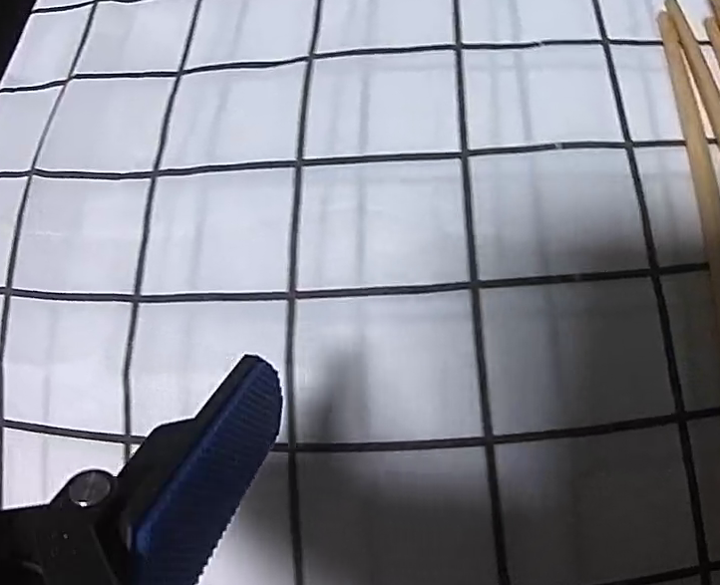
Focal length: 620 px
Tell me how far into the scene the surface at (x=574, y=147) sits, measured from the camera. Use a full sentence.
From the viewpoint of this photo, the surface at (x=574, y=147) is 15.9 cm away.
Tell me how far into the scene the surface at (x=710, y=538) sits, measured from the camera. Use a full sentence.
From the viewpoint of this photo, the surface at (x=710, y=538) is 12.0 cm away.
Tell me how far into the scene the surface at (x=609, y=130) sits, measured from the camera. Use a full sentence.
From the viewpoint of this photo, the surface at (x=609, y=130) is 15.9 cm away.
